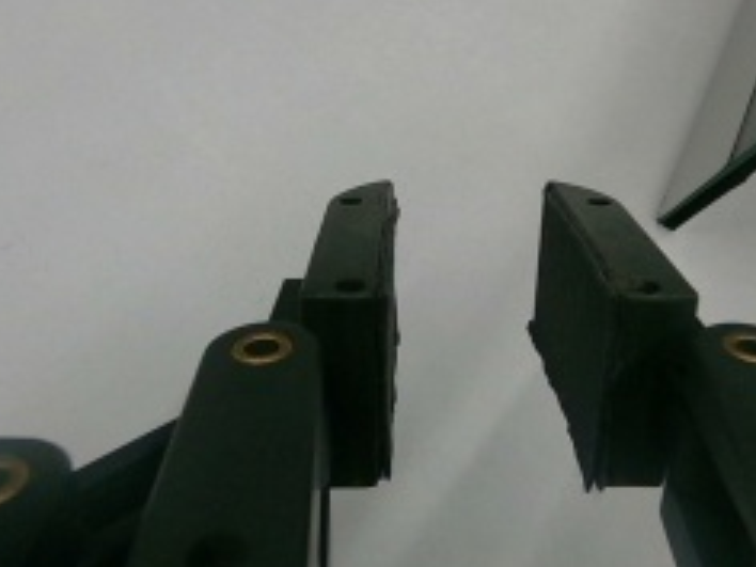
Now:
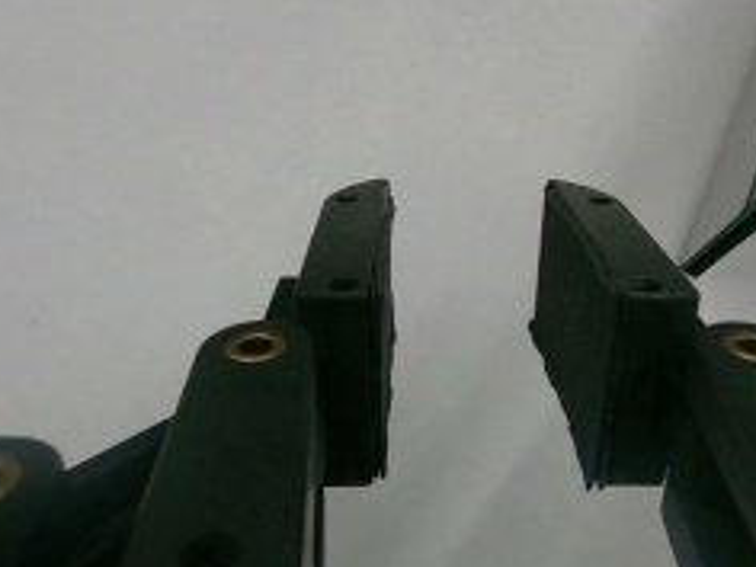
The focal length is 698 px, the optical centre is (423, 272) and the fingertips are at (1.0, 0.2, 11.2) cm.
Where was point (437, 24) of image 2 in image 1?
out of view
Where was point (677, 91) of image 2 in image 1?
[660, 49]
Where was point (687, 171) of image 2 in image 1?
[667, 127]
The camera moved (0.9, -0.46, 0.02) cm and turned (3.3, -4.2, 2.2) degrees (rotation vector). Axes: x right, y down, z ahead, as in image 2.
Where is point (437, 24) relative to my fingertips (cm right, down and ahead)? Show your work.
Same point in image 1: out of view, so can't triangulate
Depth by eye ≈ 23.1 cm
Right of the camera = (x − centre x) × depth ÷ focal length = (437 − 423) × 23.1 ÷ 698 = 0.5 cm
Down from the camera = (y − centre y) × depth ÷ focal length = (24 − 272) × 23.1 ÷ 698 = -8.2 cm
Offset = (right, down, depth) − fingertips = (0.5, -8.2, 23.1) − (1.0, 0.2, 11.2) = (-0.5, -8.4, 11.9) cm
Would closing now pinch that exact spot? no
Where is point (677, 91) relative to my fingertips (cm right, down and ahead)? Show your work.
Same point in image 1: (660, 49)
Lens distortion: small
Without the rotation = (660, 49) rotated by (-3.3, 4.2, -2.2) degrees = (706, 77)
Shift in x = 706 − 677 = 29 px
Pixels from centre = 706 − 423 = 283 px
Depth = (focal length × move right − pixels from centre × move ahead) ÷ shift = (698 × 0.9 − 283 × 0.02) ÷ 29 = (628.2 − 5.66) ÷ 29 = 622.54 ÷ 29 = 21.5 cm
Right of the camera = (x − centre x) × depth ÷ focal length = (677 − 423) × 21.5 ÷ 698 = 7.8 cm
Down from the camera = (y − centre y) × depth ÷ focal length = (91 − 272) × 21.5 ÷ 698 = -5.6 cm
Offset = (right, down, depth) − fingertips = (7.8, -5.6, 21.5) − (1.0, 0.2, 11.2) = (6.8, -5.8, 10.3) cm
Would closing now pinch that exact spot? no
